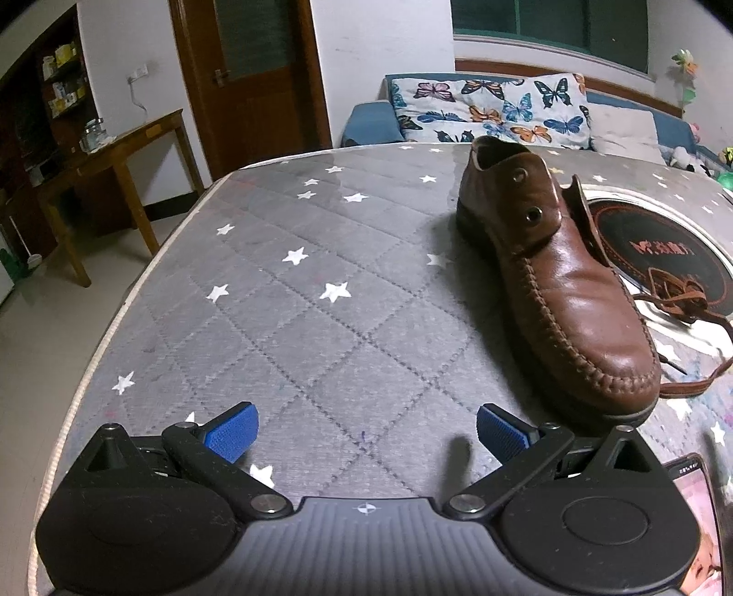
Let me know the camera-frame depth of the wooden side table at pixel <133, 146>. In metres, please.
That's 1.289m.

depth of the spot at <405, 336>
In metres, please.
About 0.221m from the camera.

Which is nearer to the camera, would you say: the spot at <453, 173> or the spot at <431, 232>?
the spot at <431, 232>

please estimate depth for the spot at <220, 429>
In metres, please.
I'd estimate 0.110m.

